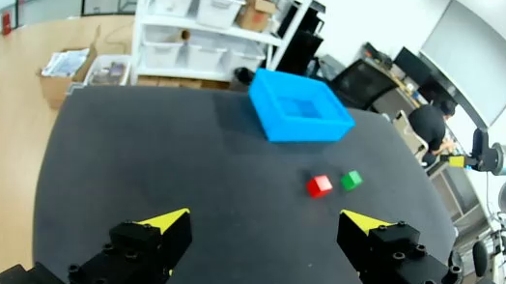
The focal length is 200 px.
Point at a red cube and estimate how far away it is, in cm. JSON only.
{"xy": [319, 185], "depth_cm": 34.6}
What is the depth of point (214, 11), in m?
1.080
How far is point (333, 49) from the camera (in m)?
2.249
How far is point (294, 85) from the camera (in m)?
0.526
